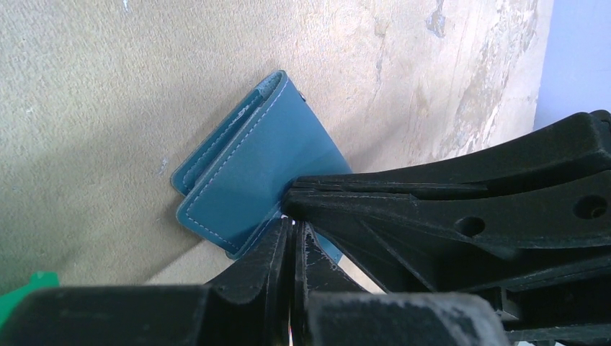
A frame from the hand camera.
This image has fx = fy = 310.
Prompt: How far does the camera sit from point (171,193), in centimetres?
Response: 13.2 cm.

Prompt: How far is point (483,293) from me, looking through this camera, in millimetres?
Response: 122 mm.

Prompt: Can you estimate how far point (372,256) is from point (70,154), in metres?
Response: 0.132 m.

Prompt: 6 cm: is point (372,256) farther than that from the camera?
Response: Yes.

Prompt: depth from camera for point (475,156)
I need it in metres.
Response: 0.127 m.

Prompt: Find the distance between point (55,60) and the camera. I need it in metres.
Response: 0.097 m.

